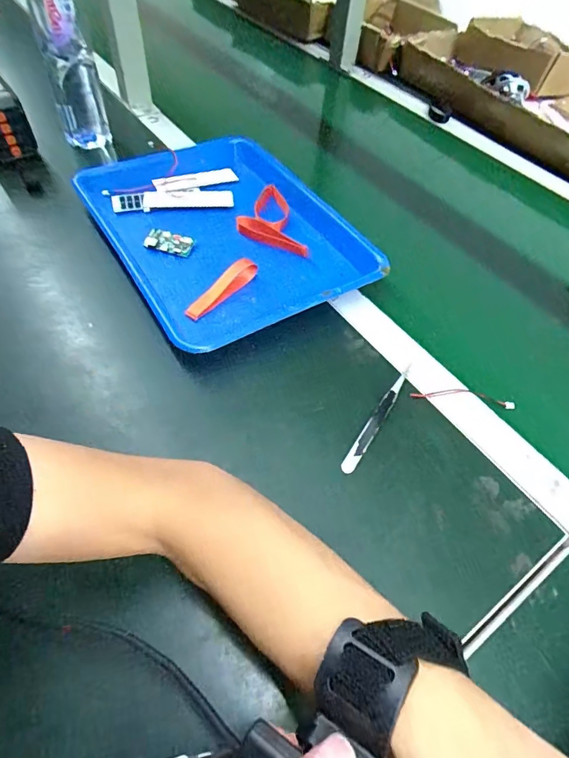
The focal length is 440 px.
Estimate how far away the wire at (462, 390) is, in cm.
41.1
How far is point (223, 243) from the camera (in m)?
0.474
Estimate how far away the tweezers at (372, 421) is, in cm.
38.4
